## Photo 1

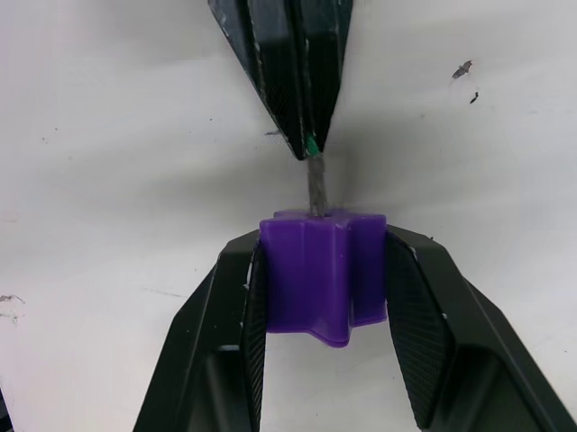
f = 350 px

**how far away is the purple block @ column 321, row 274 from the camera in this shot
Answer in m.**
The purple block @ column 321, row 274 sits about 0.080 meters away.

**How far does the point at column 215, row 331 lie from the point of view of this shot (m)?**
Roughly 0.060 meters from the viewpoint.

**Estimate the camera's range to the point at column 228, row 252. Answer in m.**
Depth: 0.079 meters.

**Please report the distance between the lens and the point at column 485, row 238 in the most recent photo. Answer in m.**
It's about 0.109 meters away.

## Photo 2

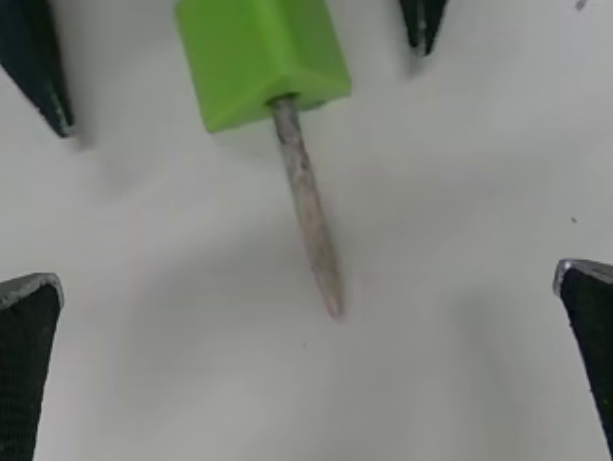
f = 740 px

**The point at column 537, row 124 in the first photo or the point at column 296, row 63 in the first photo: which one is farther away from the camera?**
My answer is the point at column 537, row 124 in the first photo.

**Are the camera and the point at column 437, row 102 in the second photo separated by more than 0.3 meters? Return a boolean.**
False

